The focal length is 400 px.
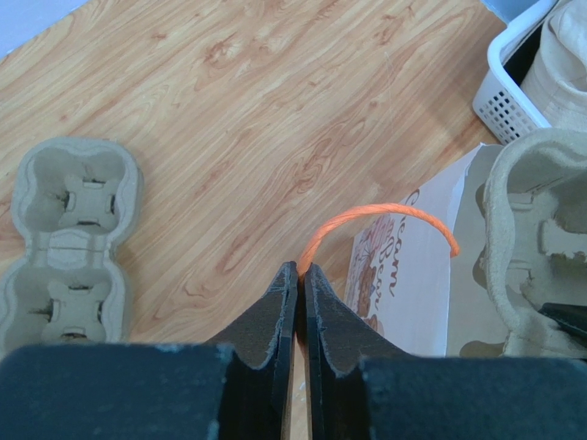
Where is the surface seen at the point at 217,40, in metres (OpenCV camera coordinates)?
(-0.095, -0.227, 0.501)

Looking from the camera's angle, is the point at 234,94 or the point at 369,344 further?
the point at 234,94

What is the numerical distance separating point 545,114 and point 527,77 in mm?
58

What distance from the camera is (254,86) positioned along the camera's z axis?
495 mm

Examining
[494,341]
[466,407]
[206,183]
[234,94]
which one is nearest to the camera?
[466,407]

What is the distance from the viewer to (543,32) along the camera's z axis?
44.5cm

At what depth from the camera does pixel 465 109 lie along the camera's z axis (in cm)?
54.1

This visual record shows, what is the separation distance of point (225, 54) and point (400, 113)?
236 mm

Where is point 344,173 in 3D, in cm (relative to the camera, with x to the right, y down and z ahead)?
(6.3, -5.7, 48.8)

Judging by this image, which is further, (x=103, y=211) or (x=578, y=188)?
(x=103, y=211)

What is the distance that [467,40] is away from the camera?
56.9cm

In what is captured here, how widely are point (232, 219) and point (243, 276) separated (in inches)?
2.58

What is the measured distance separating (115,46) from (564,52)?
51.0 centimetres

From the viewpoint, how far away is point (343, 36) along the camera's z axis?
0.534 m

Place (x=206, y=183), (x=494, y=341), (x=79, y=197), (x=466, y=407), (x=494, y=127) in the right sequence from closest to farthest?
(x=466, y=407) → (x=494, y=341) → (x=79, y=197) → (x=206, y=183) → (x=494, y=127)

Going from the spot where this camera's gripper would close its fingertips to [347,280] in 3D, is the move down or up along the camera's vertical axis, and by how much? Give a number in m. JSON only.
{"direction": "down", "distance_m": 0.049}

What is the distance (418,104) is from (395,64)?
6.4cm

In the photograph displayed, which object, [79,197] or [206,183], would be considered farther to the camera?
[206,183]

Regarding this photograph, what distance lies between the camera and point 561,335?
193 mm

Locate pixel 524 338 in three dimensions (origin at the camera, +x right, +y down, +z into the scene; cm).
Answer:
(11.3, 5.8, 19.0)

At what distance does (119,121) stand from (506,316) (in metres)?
0.434

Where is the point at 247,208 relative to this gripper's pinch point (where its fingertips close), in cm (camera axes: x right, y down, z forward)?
(-5.5, -3.4, 30.9)

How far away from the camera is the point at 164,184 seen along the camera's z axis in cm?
44.9

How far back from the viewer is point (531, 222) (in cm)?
23.7

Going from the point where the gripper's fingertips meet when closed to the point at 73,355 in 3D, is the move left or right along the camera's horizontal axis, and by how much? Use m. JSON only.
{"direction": "left", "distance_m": 0.021}

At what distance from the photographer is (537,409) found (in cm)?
2.9

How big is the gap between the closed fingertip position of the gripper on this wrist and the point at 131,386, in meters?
0.119
